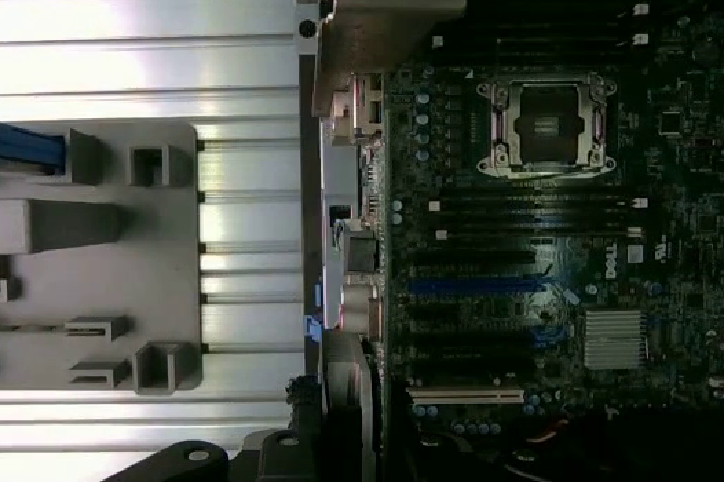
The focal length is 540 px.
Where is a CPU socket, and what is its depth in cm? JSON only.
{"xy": [548, 117], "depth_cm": 39.3}
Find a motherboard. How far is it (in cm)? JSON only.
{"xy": [555, 203], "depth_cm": 39.8}
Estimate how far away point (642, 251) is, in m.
0.401
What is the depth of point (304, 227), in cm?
40.6
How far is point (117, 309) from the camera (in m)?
0.423
